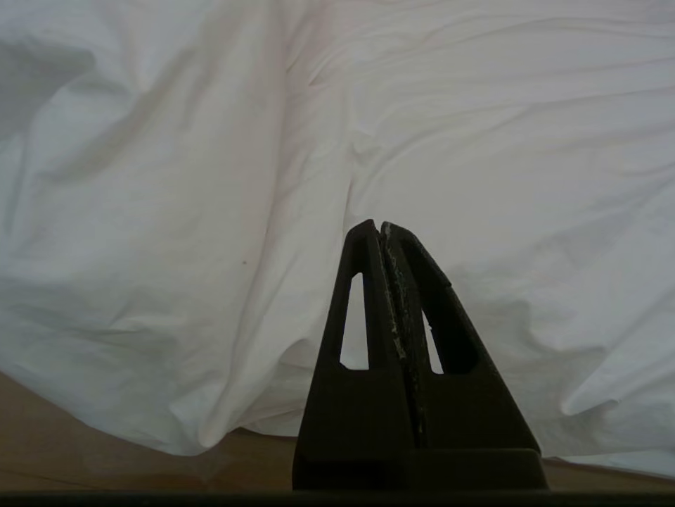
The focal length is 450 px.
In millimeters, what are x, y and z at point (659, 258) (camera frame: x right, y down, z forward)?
(224, 4, 306)

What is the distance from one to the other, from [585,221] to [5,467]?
958mm

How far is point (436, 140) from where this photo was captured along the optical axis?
356 millimetres

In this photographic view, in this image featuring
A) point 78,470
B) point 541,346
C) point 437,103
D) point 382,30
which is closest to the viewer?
point 541,346

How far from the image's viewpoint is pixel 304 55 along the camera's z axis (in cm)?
42.6

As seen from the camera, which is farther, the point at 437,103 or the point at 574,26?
the point at 574,26

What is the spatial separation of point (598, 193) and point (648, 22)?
337mm

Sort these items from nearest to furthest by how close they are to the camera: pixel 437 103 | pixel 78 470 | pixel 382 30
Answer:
pixel 437 103 → pixel 382 30 → pixel 78 470

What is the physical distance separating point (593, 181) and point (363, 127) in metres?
0.181

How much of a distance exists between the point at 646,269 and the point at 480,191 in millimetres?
126

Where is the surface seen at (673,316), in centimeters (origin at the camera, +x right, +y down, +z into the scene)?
(22.7, 4.2, 29.6)

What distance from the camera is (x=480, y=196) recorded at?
325 millimetres

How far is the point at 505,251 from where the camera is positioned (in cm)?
30.8

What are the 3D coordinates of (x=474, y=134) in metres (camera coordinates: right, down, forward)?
(0.108, -0.094, 0.355)

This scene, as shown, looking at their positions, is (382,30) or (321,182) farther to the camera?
(382,30)

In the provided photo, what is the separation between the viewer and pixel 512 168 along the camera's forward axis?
33.4cm

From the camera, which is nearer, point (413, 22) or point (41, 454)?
point (413, 22)

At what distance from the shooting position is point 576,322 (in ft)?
0.993

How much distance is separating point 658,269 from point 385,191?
0.198m

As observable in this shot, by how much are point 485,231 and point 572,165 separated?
0.092 meters

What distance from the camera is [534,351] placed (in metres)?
0.311

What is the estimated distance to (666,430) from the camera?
304 mm

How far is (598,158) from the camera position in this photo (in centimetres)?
33.6
